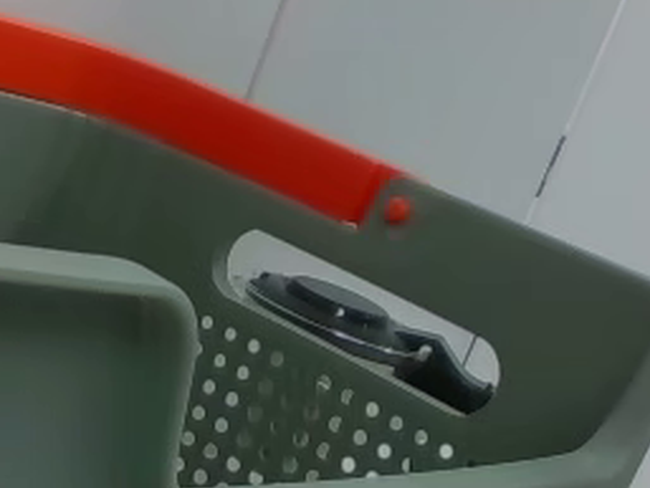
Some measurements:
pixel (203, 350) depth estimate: 0.533 meters
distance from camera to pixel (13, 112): 0.515 meters
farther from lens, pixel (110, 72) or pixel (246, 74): pixel (246, 74)
